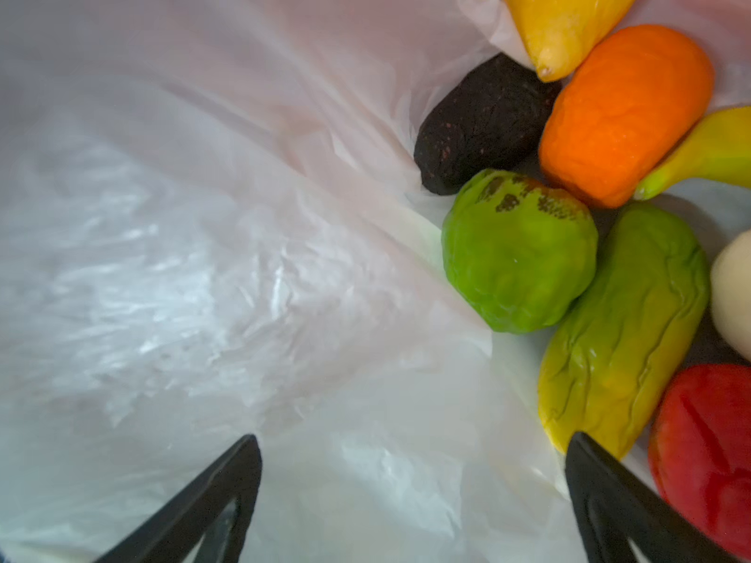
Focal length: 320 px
Prompt: If this photo were flipped vertically, would the green fruit near (x=519, y=231) appear on the left or right side of the gripper?
Response: Right

Prompt: To centre the green fruit near (x=519, y=231) in the shot, which way should the camera pan, right or left?
Response: Right

Prompt: Which way should the yellow banana-shaped fruit near (x=563, y=28) slide to get closer to the centre of the photo, right or left?
Response: Left

Prompt: If the photo is revealed on screen with an upward wipe, which of the green fruit near (x=519, y=231) or the yellow banana-shaped fruit near (x=563, y=28) shows up first?
Response: The green fruit

Prompt: Sorting by position in the frame with the lowest in the image listed first, which of the green fruit near (x=519, y=231) or the yellow banana-shaped fruit near (x=563, y=28) comes first?
Response: The green fruit

Prompt: Should the gripper head right in the camera's view if it wants to get sideways closer to the yellow banana-shaped fruit near (x=563, y=28)?
Response: Yes

